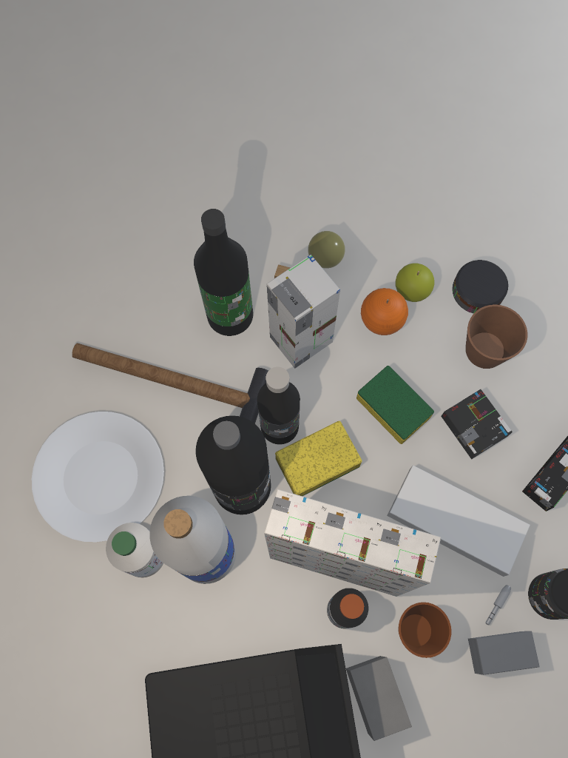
The bottle at [347, 608] is at a depth of 96.3 centimetres.
The spot at [272, 249] is at a depth of 129.2 centimetres.
The block at [503, 653] is at a depth of 103.4 centimetres.
The box at [302, 310] is at a depth of 103.9 centimetres.
The spot at [290, 445] is at a depth of 114.5 centimetres.
The sponge at [394, 404] is at a depth of 116.7 centimetres.
